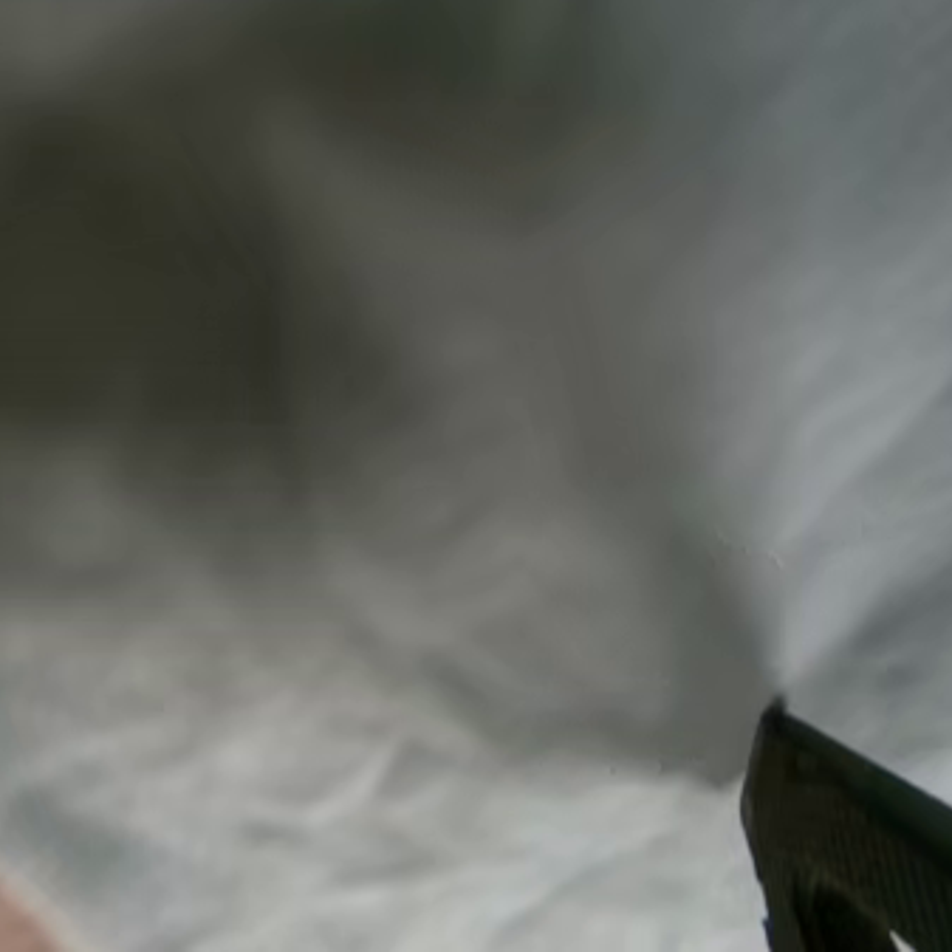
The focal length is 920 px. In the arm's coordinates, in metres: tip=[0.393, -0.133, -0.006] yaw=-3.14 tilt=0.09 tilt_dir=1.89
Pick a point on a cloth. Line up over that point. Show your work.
Cloth: pixel (379, 360)
Where the gripper would land: (338, 747)
Error right in the picture: about 0.002 m
Error up in the picture: about 0.046 m
Picture right, in the arm's axes = (cos(yaw), sin(yaw)) = (cos(-3.14), sin(-3.14)) = (-1.000, -0.002)
Picture up, in the arm's axes = (-sin(yaw), cos(yaw)) = (0.002, -1.000)
Move = error right * picture right + error up * picture up = 0.002 * (-1.000, -0.002) + 0.046 * (0.002, -1.000) = (-0.002, -0.046) m
Goal = tip + move = (0.393, -0.133) + (-0.002, -0.046) = (0.391, -0.179) m
Length of the move = sqrt((-0.002)^2 + (-0.046)^2) = 0.046 m
Lined up to begin with (within 0.02 m)? 0.046 >= 0.02, so no
